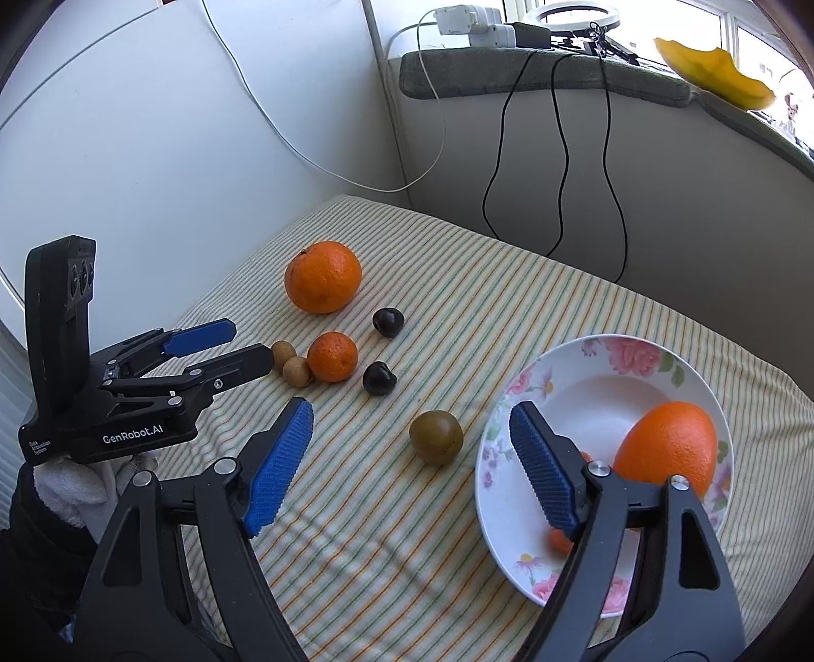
If the robot picked up the flowered plate near (591, 387), which way would it have to carry it in the image to reach the large orange near (323, 276), down or up?
Answer: up
Does the large orange near (323, 276) measure more than 0.14 metres in width?
Answer: No.
For the flowered plate near (591, 387) to end up at the large orange near (323, 276), does it shift right or left?
Answer: left
